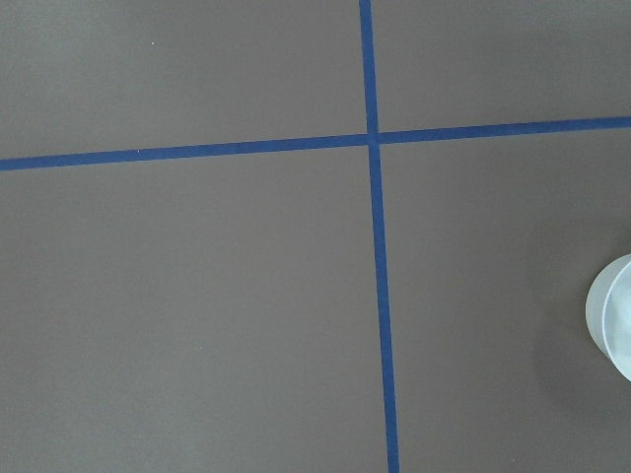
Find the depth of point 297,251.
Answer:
40.6 centimeters
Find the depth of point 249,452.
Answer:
41.2 centimeters
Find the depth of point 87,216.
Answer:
41.0 centimeters
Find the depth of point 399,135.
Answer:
40.1 centimeters
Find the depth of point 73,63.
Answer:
40.6 centimeters
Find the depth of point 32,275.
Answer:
41.3 centimeters
